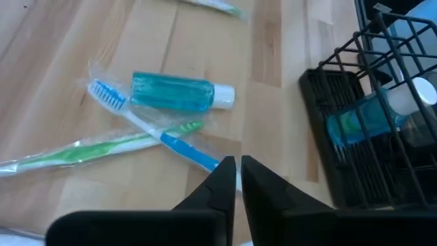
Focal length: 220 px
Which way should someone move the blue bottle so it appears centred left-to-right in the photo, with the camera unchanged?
left
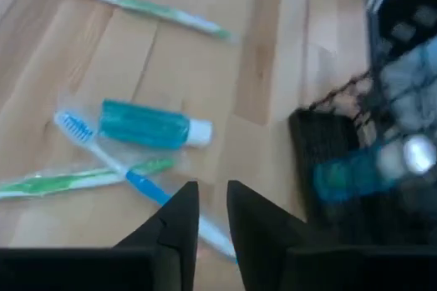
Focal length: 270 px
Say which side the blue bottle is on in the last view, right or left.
left
